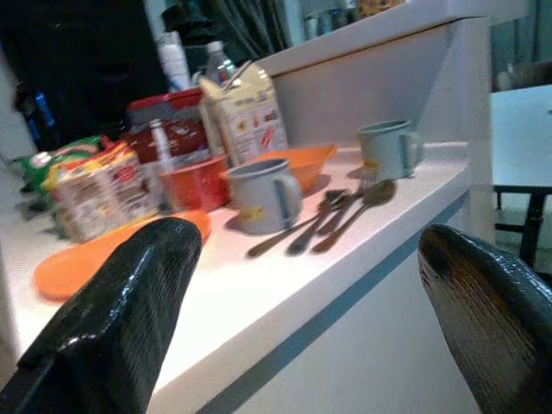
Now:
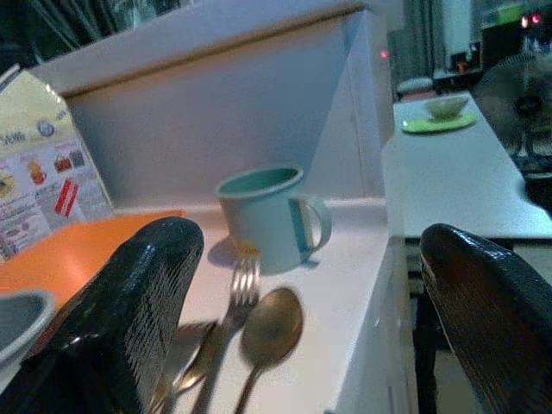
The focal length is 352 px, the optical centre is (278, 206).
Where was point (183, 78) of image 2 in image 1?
[344, 65]
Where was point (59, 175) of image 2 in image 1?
[265, 123]
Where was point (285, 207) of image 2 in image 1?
[396, 140]
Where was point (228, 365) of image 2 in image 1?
[353, 206]
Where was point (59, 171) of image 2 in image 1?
[266, 120]
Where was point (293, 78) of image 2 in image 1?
[412, 63]
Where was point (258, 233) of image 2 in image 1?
[378, 154]
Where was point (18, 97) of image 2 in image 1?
[250, 78]
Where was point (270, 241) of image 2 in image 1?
[385, 160]
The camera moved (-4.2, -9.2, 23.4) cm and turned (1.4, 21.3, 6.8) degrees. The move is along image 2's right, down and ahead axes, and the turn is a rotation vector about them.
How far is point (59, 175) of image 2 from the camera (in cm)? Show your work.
Match in image 1: (265, 123)
Lens distortion: small
Corrected for the turn = (265, 123) rotated by (-1.4, -21.3, -6.8) degrees = (116, 135)
Shift in x = 116 - 59 = 57 px
Pixels from centre = 116 - 278 = -162 px
Depth = (focal length × move right - pixels from centre × move ahead) / shift = (352 × (-4.2) - (-162) × 23.4) / 57 = (-1478.4 - (-3790.8)) / 57 = 2312.4 / 57 = 40.6 cm
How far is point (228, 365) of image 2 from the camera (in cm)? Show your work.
Match in image 1: (353, 206)
Lens distortion: small
Corrected for the turn = (353, 206) rotated by (-1.4, -21.3, -6.8) degrees = (221, 214)
Shift in y = 214 - 365 = -151 px
Pixels from centre = 214 - 206 = 8 px
Depth = (focal length × move down - pixels from centre × move ahead) / shift = (352 × (-9.2) - 8 × 23.4) / (-151) = (-3238.4 - 187.2) / (-151) = -3425.6 / (-151) = 22.7 cm
